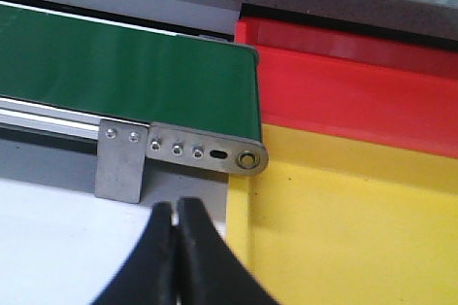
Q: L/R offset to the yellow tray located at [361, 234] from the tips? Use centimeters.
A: right by 13
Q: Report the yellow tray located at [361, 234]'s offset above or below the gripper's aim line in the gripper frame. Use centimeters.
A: down by 14
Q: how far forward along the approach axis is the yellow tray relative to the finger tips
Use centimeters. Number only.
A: 20
